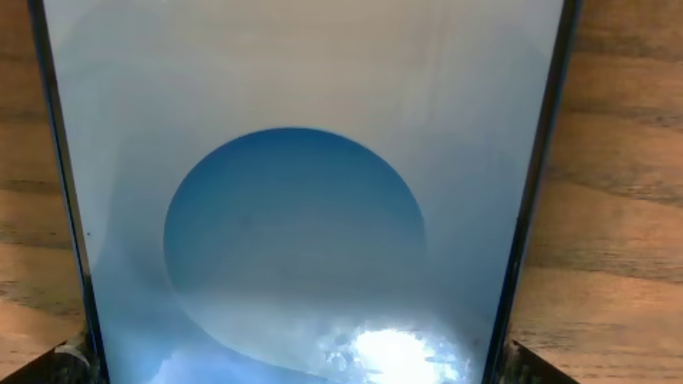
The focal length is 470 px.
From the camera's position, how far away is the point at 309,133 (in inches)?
2.75

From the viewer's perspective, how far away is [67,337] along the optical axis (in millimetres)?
90

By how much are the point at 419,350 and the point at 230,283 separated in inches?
1.45

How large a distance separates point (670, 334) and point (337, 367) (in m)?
0.069

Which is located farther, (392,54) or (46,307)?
(46,307)

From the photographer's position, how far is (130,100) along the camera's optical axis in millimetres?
66

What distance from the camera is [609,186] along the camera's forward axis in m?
0.086

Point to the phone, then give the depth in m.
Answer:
(296,157), 0.071 m

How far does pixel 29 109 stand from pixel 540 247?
0.309 feet

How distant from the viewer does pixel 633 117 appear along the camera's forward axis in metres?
0.082

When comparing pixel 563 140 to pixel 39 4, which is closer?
pixel 39 4

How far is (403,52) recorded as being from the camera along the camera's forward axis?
0.067 meters

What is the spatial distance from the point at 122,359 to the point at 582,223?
89mm

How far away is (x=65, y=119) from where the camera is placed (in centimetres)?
6.6

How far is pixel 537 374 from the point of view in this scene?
0.084 metres

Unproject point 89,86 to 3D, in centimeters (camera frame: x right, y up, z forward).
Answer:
(-3.7, 1.5, 6.4)

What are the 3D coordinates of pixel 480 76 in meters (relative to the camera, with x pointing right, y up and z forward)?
(0.020, 0.017, 0.069)
